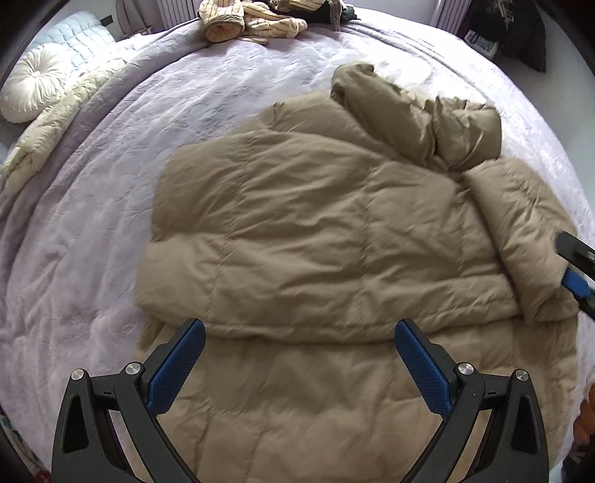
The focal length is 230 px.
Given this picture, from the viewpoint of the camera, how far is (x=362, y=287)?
0.150m

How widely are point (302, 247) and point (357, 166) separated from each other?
82mm

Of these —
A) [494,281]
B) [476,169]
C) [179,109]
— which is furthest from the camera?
[179,109]

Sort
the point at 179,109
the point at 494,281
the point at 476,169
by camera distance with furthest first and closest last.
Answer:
the point at 179,109
the point at 476,169
the point at 494,281

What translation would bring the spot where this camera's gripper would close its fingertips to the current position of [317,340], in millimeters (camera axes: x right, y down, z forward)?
(12, 20, 8)

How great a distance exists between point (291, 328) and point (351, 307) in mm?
41

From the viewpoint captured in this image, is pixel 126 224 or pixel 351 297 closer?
pixel 351 297

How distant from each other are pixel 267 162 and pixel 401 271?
13.1cm

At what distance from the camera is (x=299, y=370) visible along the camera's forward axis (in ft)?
0.436

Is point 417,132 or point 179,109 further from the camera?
point 179,109

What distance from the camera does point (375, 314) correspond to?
14.3 centimetres

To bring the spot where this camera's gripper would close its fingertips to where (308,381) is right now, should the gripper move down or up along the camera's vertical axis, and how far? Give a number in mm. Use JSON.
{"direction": "down", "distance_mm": 45}

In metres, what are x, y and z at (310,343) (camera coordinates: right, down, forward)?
(0.008, 0.057, 0.140)

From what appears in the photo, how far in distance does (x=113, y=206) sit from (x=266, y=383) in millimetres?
269

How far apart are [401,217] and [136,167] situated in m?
0.315

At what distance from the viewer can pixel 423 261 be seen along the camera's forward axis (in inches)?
6.12

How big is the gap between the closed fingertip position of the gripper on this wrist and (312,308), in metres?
0.015

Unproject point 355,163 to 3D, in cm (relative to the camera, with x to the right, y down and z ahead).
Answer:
(4.6, -7.4, 17.4)

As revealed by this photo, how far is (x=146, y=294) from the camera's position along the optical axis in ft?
0.475

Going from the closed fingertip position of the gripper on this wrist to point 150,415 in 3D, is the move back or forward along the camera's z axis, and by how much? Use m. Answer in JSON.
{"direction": "back", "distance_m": 0.087}

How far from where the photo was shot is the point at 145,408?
4.5 cm

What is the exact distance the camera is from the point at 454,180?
0.187 metres

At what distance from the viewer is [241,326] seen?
136mm

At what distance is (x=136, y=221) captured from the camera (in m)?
0.205

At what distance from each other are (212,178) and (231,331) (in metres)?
0.119

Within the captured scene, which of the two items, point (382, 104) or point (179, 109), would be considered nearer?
point (382, 104)

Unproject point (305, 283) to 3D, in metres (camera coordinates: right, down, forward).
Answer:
(0.005, 0.019, 0.149)
